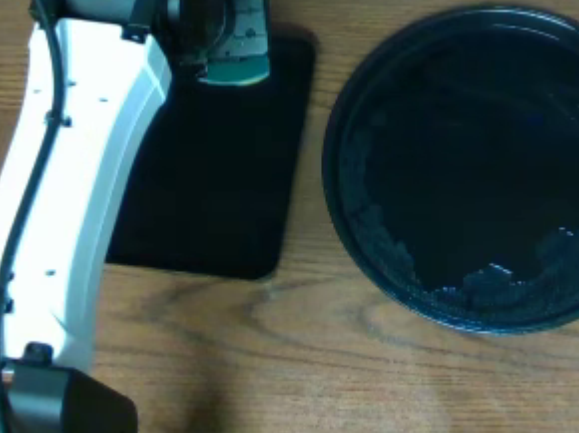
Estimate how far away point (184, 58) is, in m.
0.680
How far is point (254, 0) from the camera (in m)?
0.674
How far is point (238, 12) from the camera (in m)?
0.675
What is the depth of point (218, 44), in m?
0.671
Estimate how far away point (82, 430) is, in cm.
42.5
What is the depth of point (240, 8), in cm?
67.5
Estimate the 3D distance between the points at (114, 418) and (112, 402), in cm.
1.1
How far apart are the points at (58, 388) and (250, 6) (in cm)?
35.0
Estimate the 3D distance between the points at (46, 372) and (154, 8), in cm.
19.5
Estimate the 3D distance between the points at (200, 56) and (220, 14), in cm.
5.8
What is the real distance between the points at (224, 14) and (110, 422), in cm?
29.9
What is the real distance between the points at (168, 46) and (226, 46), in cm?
16.5
